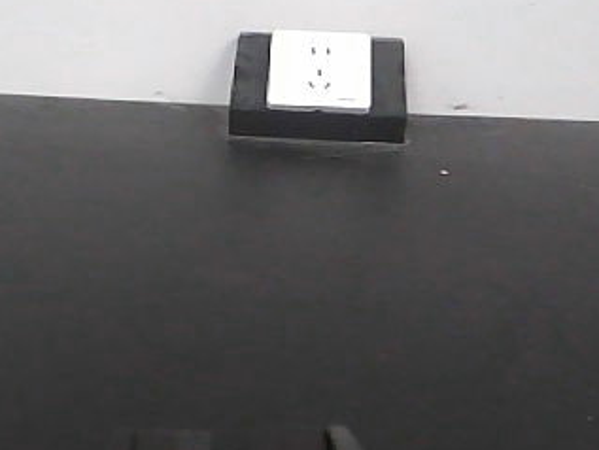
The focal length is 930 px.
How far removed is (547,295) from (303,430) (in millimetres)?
203

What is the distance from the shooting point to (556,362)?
48.5 cm

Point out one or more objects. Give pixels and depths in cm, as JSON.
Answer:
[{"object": "black block", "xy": [248, 78], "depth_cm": 79.4}]

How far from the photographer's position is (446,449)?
0.410 m

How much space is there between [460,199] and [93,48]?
0.377m

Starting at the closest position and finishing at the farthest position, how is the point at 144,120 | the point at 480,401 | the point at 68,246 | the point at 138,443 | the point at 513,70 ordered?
1. the point at 138,443
2. the point at 480,401
3. the point at 68,246
4. the point at 144,120
5. the point at 513,70

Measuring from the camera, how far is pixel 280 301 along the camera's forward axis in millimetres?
522

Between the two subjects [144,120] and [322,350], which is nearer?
[322,350]

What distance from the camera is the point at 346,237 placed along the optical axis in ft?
1.990

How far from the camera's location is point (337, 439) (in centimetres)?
11.0

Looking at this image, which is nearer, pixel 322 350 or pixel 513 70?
pixel 322 350

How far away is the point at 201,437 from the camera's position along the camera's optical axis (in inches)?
4.20

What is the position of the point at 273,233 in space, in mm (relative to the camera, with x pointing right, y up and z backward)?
(-17, -6, -604)

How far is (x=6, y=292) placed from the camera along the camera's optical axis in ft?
1.664

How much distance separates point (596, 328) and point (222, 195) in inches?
10.35

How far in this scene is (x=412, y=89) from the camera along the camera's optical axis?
87.1cm

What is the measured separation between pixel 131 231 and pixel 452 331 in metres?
0.214

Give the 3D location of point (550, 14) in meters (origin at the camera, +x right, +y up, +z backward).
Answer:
(0.218, 0.183, -0.844)
